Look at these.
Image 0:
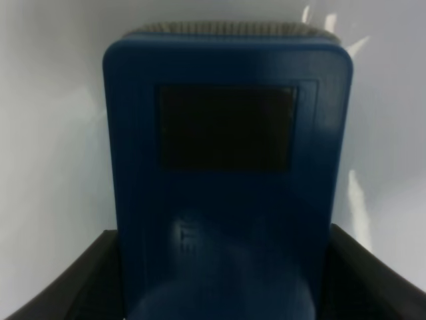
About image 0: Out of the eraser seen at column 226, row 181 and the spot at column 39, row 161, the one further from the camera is the spot at column 39, row 161.
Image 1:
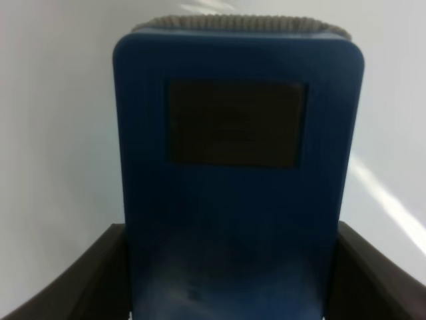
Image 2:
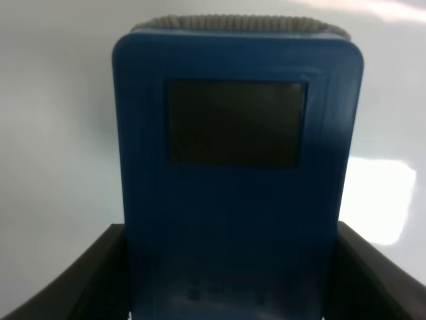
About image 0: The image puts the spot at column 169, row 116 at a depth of 9.4 cm.
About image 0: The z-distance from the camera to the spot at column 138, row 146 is 9.6 cm.
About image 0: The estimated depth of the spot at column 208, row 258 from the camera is 10.6 cm.
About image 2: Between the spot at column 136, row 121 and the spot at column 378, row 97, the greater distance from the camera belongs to the spot at column 378, row 97.
